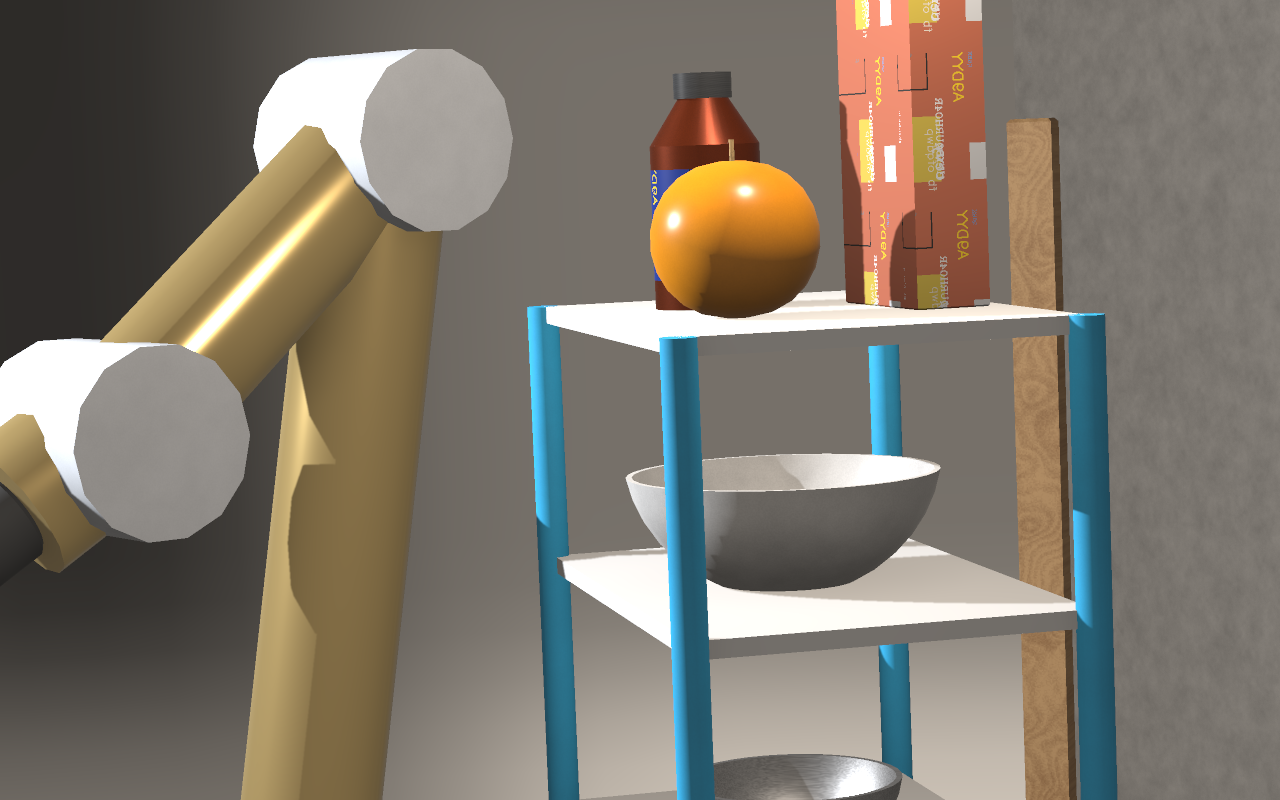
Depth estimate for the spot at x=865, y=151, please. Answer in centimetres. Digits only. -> 145
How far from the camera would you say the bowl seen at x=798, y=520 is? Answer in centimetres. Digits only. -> 138
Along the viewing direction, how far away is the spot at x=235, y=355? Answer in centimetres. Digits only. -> 163
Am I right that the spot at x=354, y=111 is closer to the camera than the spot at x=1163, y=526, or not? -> yes
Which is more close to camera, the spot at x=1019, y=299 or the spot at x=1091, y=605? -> spot at x=1091, y=605
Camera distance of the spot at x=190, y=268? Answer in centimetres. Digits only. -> 164
